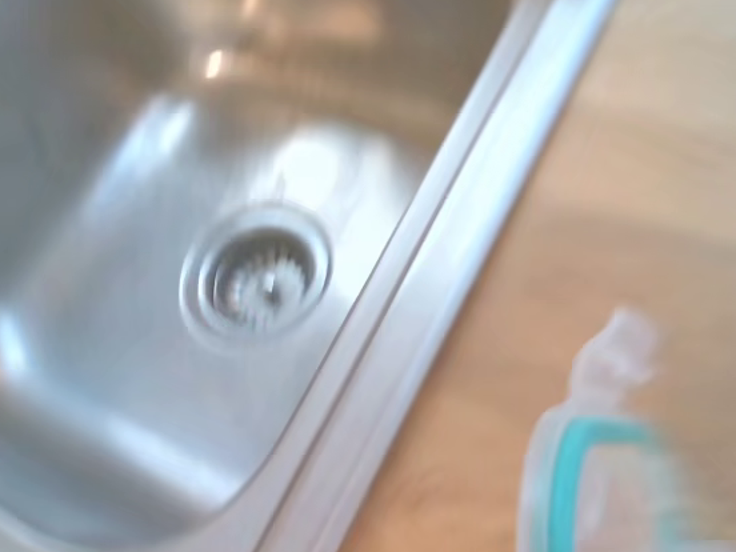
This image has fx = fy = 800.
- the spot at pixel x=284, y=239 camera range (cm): 54.2
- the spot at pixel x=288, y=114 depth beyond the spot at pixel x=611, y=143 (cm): 24.3
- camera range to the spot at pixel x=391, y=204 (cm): 52.8
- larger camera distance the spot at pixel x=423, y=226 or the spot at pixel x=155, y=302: spot at pixel x=155, y=302
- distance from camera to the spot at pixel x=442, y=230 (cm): 34.5
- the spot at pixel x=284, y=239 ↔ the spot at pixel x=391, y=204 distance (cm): 7.7
